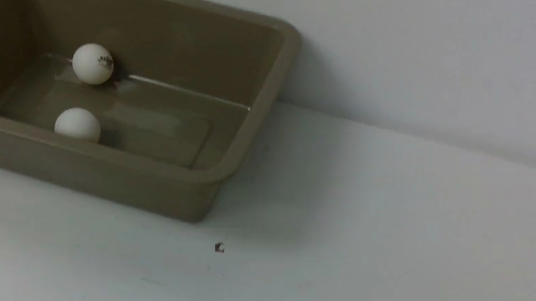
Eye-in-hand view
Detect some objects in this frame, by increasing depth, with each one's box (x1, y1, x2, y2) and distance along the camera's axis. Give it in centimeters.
1. white ball: [54, 108, 101, 143]; 55.2 cm
2. white ball: [72, 43, 114, 85]; 61.7 cm

